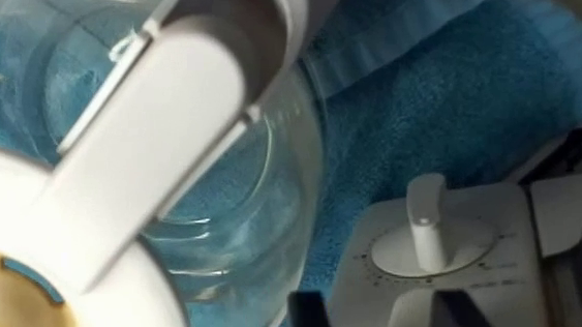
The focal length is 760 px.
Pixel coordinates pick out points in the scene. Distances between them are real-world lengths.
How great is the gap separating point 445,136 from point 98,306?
0.536ft

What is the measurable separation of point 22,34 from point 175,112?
0.078 m

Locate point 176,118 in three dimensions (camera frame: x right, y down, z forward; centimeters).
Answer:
(-2.4, -0.9, 15.6)

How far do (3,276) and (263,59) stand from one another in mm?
88

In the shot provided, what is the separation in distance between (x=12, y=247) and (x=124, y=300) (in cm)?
3.0

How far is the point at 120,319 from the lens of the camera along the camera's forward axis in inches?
7.20

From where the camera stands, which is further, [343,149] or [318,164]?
[343,149]

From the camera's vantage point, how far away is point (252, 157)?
0.906 ft

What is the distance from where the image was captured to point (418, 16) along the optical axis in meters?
0.268

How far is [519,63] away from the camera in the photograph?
28.8 centimetres

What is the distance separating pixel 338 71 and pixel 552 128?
0.274ft

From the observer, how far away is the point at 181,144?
0.158 metres

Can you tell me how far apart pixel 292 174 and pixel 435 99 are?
66 mm

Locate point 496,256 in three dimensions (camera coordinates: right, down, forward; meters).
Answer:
(0.059, 0.027, 0.221)

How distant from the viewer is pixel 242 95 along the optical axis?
0.154 meters

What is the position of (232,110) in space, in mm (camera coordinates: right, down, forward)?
(-12, -10, 155)

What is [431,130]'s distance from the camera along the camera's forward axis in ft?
0.975

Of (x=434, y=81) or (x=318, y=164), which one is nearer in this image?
(x=318, y=164)

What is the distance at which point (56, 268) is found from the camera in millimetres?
178

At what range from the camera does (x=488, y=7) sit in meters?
0.280
